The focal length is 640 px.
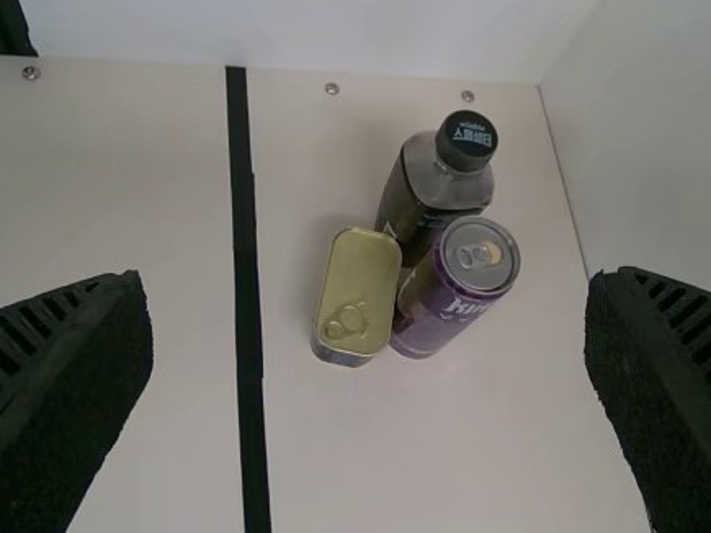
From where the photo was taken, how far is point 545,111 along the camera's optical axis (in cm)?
65.9

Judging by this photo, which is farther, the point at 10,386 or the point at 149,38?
the point at 149,38

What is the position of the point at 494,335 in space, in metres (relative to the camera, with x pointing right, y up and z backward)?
(0.120, -0.060, -0.548)

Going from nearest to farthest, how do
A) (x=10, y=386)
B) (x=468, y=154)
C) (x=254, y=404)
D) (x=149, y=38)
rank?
(x=10, y=386) → (x=468, y=154) → (x=254, y=404) → (x=149, y=38)

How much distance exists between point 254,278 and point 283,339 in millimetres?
55

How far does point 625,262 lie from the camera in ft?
1.77

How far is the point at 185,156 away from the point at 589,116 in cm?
36.8

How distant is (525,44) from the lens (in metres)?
0.61

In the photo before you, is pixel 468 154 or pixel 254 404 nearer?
pixel 468 154

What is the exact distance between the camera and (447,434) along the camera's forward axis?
50.7cm

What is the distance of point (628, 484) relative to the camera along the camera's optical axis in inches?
20.44

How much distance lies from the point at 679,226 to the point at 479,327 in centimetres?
18.1

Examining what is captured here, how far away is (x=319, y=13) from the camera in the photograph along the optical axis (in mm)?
554

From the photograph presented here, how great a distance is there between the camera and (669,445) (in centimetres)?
7.6

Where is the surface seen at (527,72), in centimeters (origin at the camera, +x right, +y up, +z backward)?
(17.9, 20.2, -65.1)

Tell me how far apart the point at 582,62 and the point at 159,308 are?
439 mm

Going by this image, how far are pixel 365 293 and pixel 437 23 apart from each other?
266mm

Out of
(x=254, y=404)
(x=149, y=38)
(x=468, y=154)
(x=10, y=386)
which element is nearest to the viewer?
(x=10, y=386)

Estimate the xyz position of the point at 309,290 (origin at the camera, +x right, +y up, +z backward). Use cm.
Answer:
(-3.6, -1.9, -53.3)

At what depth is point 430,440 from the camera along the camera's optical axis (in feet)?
1.65

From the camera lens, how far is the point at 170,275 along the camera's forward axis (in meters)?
0.52

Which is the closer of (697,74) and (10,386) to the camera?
(10,386)

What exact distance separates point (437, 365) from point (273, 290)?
0.480 ft
